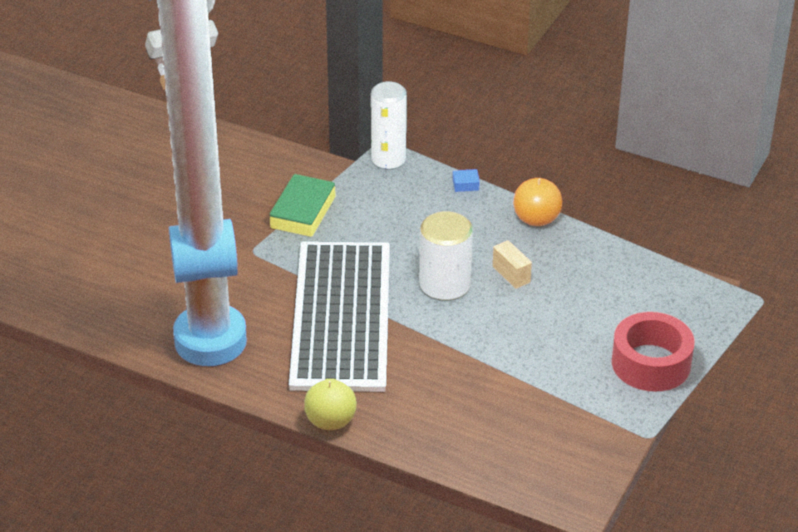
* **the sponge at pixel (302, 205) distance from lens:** 2.80 metres
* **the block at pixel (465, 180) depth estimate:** 2.87 metres
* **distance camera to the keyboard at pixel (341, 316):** 2.64 metres
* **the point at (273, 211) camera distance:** 2.79 metres
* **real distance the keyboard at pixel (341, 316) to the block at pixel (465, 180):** 0.36 metres
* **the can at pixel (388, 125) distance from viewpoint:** 2.86 metres
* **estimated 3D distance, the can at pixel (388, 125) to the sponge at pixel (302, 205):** 0.19 metres
